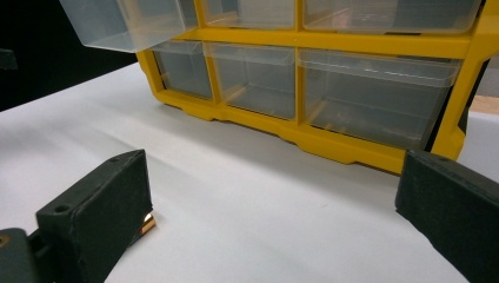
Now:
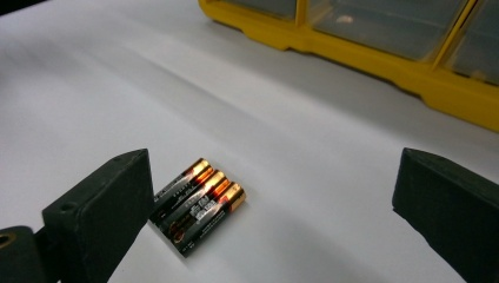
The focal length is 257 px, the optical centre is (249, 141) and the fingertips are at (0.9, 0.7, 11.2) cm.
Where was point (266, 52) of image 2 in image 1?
[198, 123]
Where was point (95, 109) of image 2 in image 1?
[59, 173]
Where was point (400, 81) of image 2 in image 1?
[281, 134]
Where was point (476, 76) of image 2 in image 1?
[328, 127]
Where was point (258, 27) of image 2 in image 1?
[192, 106]
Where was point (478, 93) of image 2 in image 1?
[325, 138]
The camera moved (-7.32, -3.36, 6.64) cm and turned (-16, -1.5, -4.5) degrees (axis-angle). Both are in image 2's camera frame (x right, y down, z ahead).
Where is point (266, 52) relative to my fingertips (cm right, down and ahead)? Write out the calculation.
Match in image 1: (198, 123)
Lens distortion: small
Corrected for the turn = (198, 123) rotated by (16, 1.5, 4.5) degrees = (207, 44)
Shift in x = 207 - 266 = -59 px
Pixels from centre = 207 - 249 = -42 px
Depth = (focal length · move right - pixels from centre · move ahead) / shift = (257 · (-7.32) - (-42) · 6.64) / (-59) = (-1881.24 - (-278.88)) / (-59) = -1602.36 / (-59) = 27.2 cm
Right of the camera = (x - centre x) · depth / focal length = (266 - 249) · 27.2 / 257 = 1.8 cm
Down from the camera = (y - centre y) · depth / focal length = (52 - 141) · 27.2 / 257 = -9.4 cm
From the fingertips = (right, down, depth) - fingertips = (1.8, -9.4, 27.2) - (0.9, 0.7, 11.2) = (0.9, -10.1, 16.0) cm
Between the fingers? no
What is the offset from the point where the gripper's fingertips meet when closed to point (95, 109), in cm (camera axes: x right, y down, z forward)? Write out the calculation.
Match in image 1: (59, 173)
Lens distortion: small, but the point shifts too little to triangulate reliably
Estimated depth ≈ 23.0 cm
Right of the camera = (x - centre x) · depth / focal length = (95 - 249) · 23.0 / 257 = -13.8 cm
Down from the camera = (y - centre y) · depth / focal length = (109 - 141) · 23.0 / 257 = -2.9 cm
From the fingertips = (right, down, depth) - fingertips = (-13.8, -2.9, 23.0) - (0.9, 0.7, 11.2) = (-14.7, -3.6, 11.8) cm
Between the fingers? no
